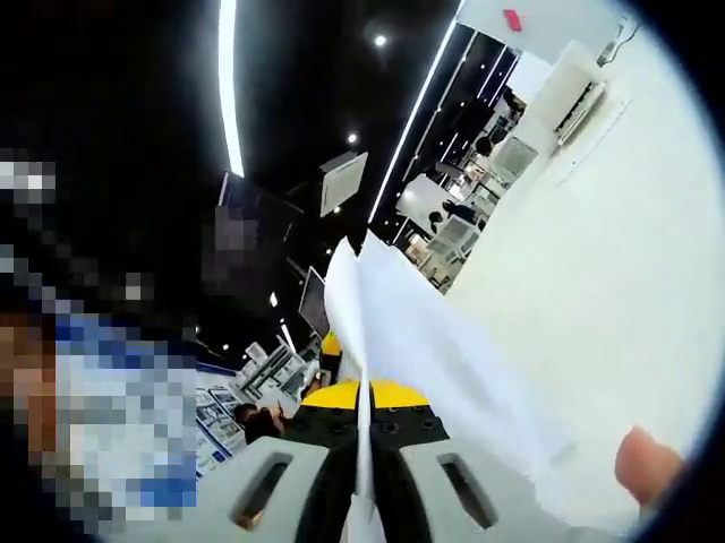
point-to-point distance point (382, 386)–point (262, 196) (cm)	80
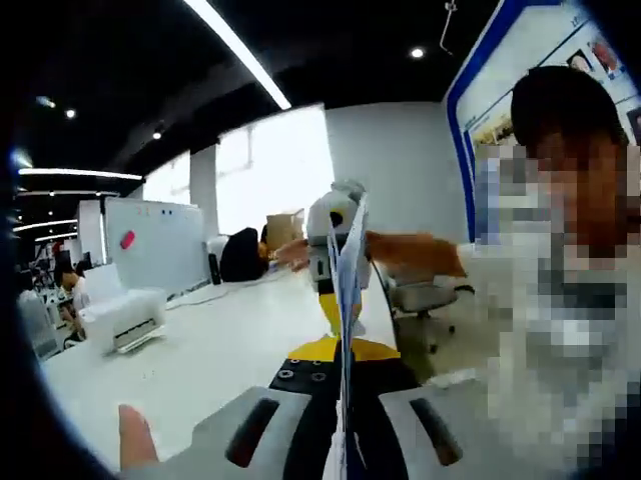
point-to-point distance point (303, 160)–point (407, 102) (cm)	163
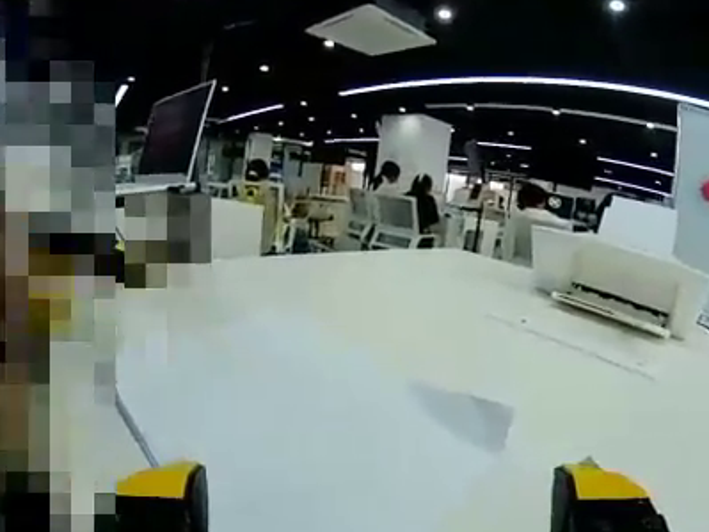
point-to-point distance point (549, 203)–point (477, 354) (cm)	299
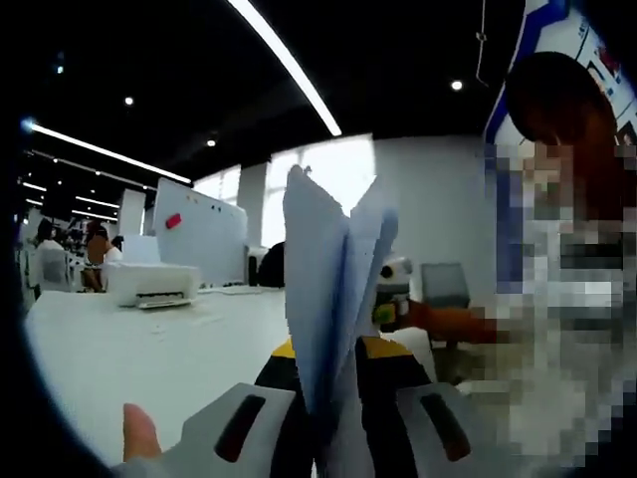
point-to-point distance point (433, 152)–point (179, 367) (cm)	305
